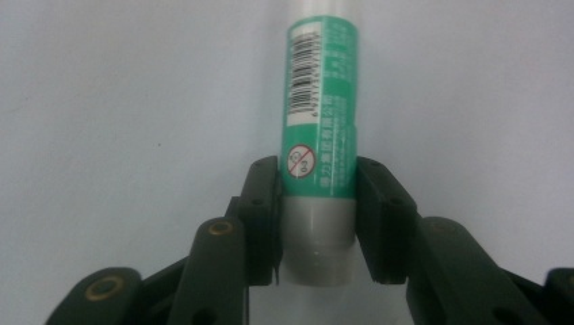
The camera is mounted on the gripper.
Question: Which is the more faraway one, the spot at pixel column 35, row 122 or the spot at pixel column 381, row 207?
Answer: the spot at pixel column 35, row 122

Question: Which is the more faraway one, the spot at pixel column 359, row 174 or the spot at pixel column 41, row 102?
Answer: the spot at pixel column 41, row 102

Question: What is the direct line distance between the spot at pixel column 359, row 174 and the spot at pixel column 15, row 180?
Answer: ~5.0 inches

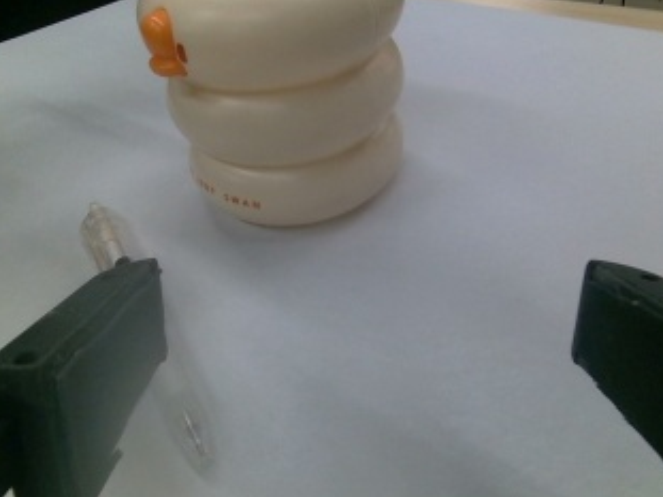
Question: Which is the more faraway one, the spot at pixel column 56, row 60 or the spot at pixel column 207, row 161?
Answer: the spot at pixel column 56, row 60

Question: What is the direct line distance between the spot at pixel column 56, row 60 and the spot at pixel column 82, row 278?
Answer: ~11.7 inches

